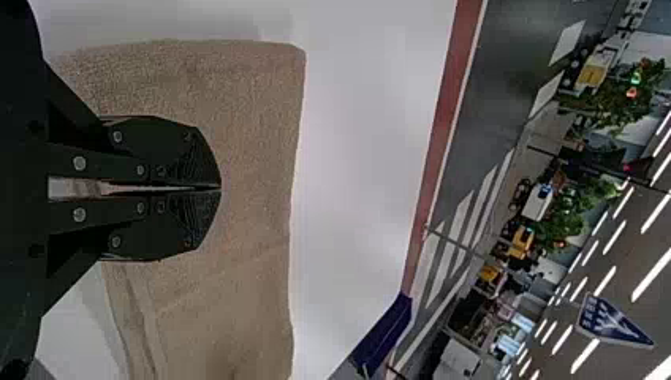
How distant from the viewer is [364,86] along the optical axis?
0.412 meters

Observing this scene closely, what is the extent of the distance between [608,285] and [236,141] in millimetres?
9137

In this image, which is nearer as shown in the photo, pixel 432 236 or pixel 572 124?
pixel 432 236

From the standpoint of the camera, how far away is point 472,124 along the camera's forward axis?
3.534 meters

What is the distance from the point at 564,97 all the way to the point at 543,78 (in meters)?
2.356

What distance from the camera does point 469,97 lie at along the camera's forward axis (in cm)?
317.8

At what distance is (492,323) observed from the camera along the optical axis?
26.610ft

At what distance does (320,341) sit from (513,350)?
9057mm

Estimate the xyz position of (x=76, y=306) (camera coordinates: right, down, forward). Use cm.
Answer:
(-18.8, 8.6, 24.6)

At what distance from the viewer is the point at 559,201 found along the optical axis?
9.115 m

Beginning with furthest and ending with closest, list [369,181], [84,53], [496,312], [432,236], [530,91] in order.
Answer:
[496,312] → [530,91] → [432,236] → [369,181] → [84,53]

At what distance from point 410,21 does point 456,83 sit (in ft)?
8.738

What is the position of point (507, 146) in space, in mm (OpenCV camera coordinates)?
(2602, -639, 5177)

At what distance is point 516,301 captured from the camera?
824.2 centimetres

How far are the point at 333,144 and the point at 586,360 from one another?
7909mm

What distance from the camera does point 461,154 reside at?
11.983 feet

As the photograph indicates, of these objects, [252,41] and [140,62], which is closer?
[140,62]

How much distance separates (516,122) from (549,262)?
6.270 m

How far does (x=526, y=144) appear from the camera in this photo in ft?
20.563

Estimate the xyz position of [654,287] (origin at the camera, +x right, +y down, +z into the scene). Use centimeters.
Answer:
(482.1, 149.6, 514.1)

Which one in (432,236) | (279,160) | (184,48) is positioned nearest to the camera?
(184,48)

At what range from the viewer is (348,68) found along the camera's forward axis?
1.233ft

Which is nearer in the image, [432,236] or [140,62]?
[140,62]
